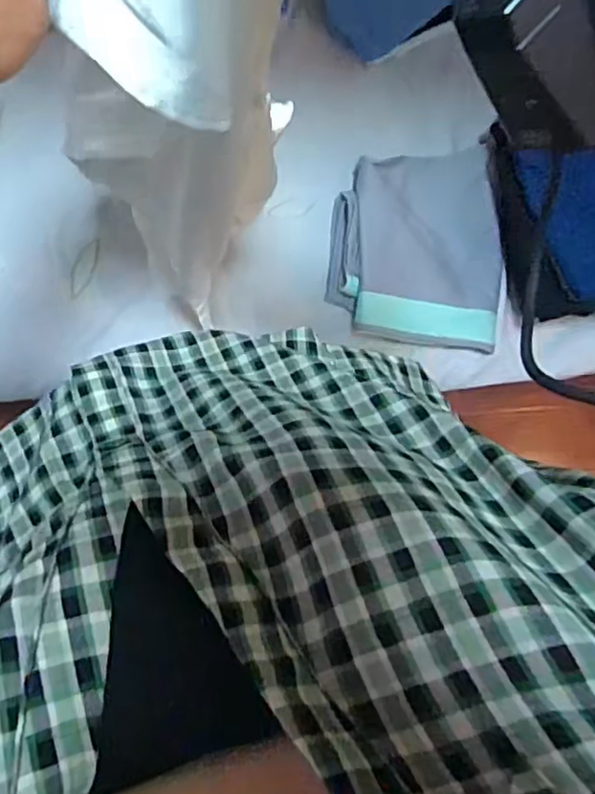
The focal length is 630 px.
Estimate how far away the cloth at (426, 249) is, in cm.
89.8
